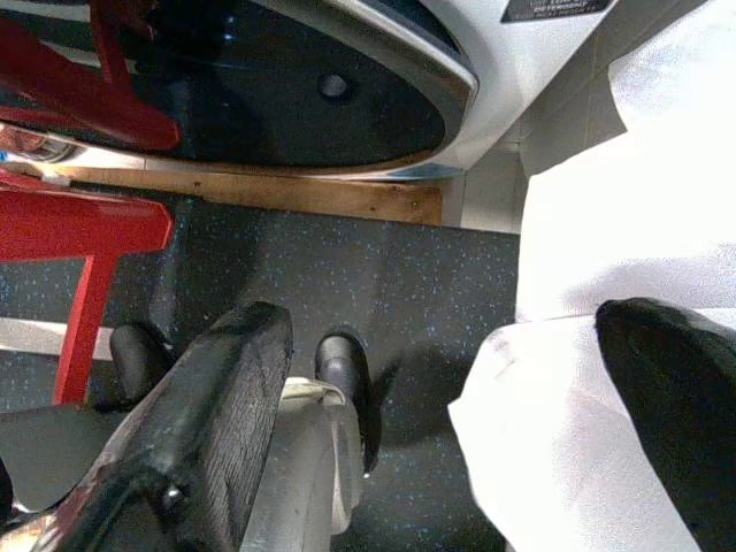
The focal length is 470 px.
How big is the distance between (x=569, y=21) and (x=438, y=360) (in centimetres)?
47.3

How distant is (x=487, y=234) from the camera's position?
0.624m

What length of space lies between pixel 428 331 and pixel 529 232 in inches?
12.68

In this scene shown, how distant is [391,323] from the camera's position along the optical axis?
633 mm

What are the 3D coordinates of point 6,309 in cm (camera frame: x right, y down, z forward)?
(-51.7, 5.7, 66.2)

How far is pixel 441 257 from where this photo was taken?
0.626m

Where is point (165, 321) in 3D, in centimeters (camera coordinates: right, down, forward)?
(-28.5, 7.2, 65.2)

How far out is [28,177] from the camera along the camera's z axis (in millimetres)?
581

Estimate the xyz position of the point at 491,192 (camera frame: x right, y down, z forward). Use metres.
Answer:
(0.210, -0.132, 0.794)

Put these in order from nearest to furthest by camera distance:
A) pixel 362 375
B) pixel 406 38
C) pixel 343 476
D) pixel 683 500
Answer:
pixel 683 500 < pixel 406 38 < pixel 343 476 < pixel 362 375

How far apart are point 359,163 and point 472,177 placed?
317 mm

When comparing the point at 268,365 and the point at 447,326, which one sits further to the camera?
the point at 447,326

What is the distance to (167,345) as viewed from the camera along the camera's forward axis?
652mm

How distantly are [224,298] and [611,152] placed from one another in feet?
1.714

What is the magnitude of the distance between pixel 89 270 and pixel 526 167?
634 millimetres

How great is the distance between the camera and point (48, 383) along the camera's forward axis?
2.173 ft

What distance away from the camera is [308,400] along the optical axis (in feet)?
0.930

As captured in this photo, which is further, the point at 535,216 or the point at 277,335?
the point at 535,216

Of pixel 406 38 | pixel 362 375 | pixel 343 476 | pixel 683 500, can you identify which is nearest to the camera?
pixel 683 500

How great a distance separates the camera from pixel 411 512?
0.632 metres

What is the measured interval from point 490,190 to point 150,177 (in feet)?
1.798

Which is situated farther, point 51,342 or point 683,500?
point 51,342

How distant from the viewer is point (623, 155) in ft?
0.817
